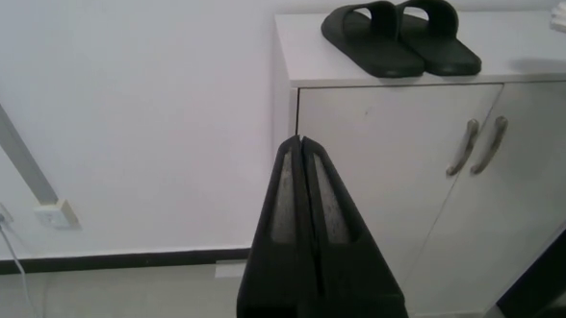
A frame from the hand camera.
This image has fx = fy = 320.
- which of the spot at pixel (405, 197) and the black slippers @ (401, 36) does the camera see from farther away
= spot at pixel (405, 197)
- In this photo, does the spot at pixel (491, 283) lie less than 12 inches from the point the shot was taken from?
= No.
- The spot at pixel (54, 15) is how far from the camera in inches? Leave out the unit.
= 20.2
